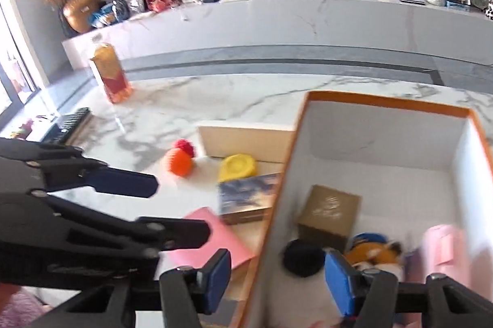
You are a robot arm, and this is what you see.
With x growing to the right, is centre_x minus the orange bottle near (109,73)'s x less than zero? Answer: no
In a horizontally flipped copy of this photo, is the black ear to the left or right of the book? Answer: left
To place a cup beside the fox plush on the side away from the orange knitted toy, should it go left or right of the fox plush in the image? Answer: right
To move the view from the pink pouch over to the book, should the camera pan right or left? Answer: left
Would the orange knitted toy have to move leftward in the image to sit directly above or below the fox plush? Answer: no
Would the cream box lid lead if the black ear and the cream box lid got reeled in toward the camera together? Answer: no
